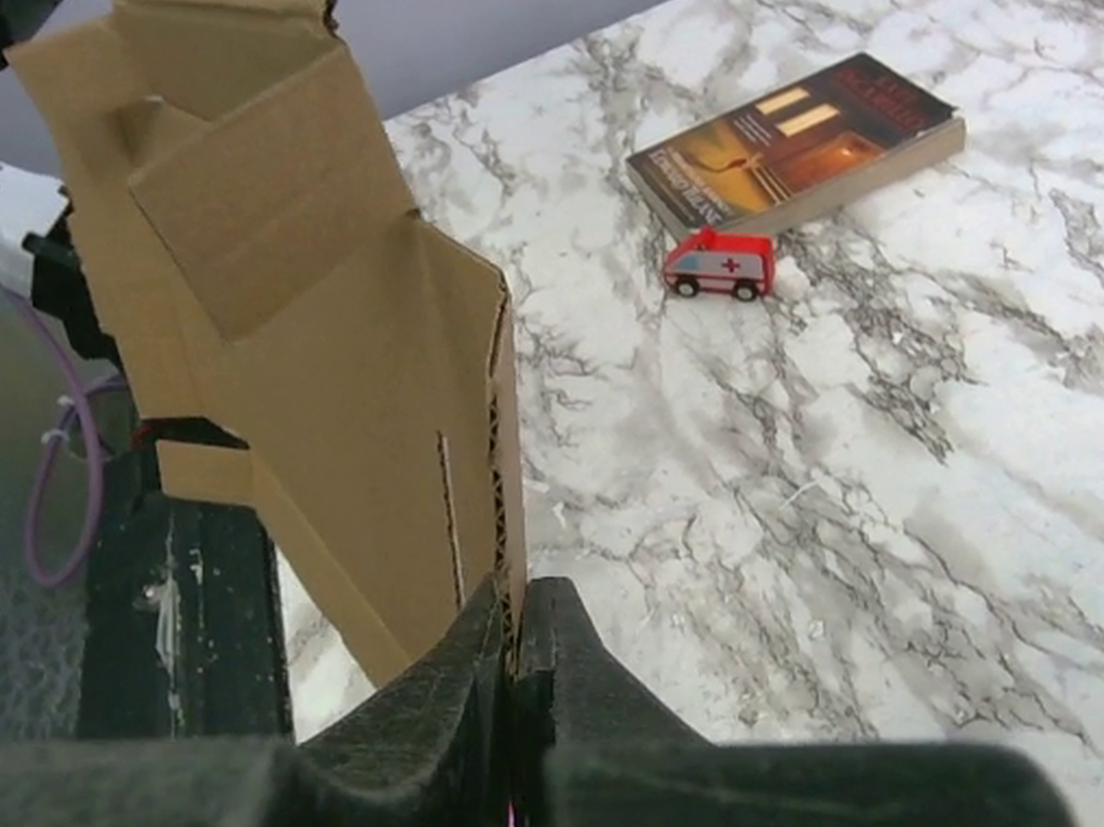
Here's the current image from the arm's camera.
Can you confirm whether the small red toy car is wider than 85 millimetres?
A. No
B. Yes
A
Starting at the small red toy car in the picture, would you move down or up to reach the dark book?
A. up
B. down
A
